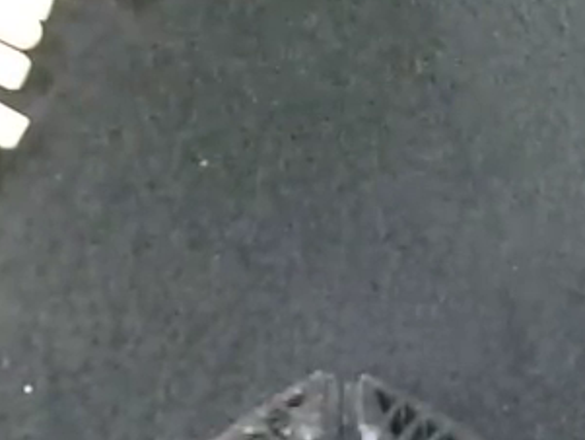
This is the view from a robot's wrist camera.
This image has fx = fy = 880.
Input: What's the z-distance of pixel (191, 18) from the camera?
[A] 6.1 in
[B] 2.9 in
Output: A
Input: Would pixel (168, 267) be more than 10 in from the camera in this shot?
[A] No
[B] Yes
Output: A
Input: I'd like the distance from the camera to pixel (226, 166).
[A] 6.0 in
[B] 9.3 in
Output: A
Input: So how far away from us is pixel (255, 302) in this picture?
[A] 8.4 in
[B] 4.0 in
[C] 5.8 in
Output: C
